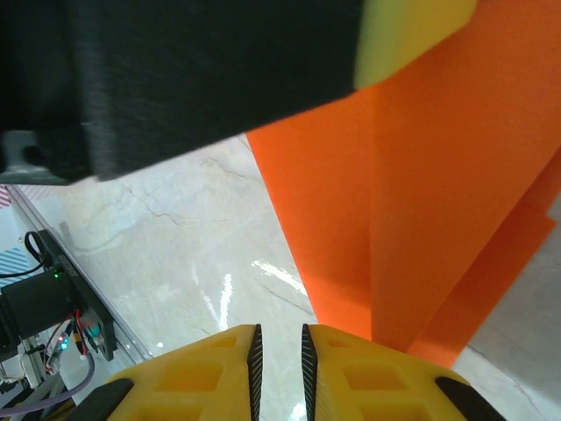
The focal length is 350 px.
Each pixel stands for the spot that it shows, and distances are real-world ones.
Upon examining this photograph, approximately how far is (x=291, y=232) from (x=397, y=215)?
0.141 ft

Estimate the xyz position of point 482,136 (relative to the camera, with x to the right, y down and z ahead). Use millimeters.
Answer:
(44, -16, 73)

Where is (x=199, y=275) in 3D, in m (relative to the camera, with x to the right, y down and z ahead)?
(-0.041, 0.034, 0.185)

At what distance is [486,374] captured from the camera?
89 millimetres

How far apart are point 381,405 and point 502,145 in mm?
56

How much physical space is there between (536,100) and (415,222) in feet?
0.12

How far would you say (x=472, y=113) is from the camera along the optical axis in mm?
72

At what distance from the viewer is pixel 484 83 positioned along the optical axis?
0.228 feet

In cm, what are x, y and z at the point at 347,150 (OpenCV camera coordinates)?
(2.0, -1.7, 9.8)

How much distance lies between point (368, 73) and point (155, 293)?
0.23m

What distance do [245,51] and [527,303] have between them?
82 millimetres

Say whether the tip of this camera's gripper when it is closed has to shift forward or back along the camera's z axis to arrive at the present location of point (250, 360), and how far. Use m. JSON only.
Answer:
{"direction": "back", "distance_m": 0.019}

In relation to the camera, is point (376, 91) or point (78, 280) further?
point (78, 280)

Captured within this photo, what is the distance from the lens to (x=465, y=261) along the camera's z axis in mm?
82

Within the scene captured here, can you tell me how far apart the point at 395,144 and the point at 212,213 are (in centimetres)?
9.5

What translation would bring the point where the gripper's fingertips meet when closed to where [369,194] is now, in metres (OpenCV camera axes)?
(0.025, -0.040, 0.004)

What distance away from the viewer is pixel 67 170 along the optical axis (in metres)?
0.05

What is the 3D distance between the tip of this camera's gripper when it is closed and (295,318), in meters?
0.05

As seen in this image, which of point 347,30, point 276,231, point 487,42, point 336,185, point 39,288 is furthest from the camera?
point 39,288

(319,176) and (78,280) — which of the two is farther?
(78,280)

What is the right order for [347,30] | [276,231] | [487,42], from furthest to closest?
1. [276,231]
2. [487,42]
3. [347,30]

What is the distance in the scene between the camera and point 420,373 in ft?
0.21

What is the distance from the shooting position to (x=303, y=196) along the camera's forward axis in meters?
0.11

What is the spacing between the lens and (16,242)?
2.061ft

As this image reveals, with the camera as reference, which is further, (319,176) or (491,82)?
(319,176)

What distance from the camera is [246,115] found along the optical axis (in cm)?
4.2

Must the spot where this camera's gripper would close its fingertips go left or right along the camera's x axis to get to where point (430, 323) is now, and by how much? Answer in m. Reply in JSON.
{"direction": "right", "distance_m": 0.040}
